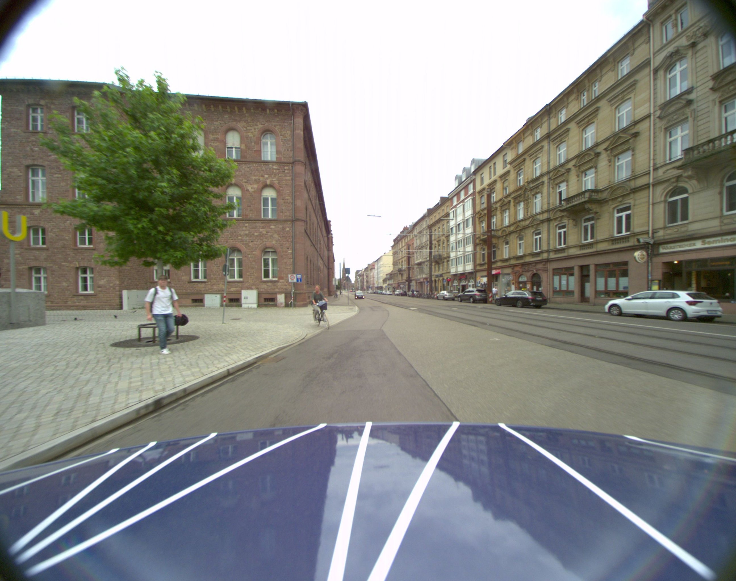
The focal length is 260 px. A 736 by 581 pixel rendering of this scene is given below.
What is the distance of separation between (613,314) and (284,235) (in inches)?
891

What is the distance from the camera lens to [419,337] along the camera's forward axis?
851 centimetres

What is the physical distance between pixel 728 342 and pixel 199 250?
15.5 m

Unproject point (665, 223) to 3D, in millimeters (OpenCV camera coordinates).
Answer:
(18399, -4311, 16075)

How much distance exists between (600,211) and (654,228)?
3965 millimetres

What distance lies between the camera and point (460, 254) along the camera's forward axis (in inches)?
1681

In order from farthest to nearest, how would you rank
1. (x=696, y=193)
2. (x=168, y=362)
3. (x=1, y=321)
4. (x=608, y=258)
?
(x=608, y=258) > (x=696, y=193) > (x=1, y=321) > (x=168, y=362)

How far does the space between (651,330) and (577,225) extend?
1637 centimetres

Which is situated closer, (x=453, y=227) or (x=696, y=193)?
(x=696, y=193)

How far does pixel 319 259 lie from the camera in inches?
1512

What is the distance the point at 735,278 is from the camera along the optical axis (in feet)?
43.2

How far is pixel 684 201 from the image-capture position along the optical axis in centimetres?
1661

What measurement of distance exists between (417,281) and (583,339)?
62.2m

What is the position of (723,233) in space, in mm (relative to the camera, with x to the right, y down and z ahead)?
(18445, -3102, 13479)

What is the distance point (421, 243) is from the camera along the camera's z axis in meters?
64.3

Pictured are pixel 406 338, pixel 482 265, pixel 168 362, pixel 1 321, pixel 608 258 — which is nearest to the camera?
pixel 168 362

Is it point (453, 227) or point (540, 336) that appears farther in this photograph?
point (453, 227)

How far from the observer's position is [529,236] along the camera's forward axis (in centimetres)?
2732

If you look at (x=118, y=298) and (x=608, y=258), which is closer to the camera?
(x=118, y=298)

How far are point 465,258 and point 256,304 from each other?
3278 centimetres

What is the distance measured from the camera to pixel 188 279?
67.8ft

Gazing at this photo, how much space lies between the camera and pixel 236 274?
69.6 feet

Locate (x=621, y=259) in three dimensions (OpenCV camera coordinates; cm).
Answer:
(1806, -245, 1855)
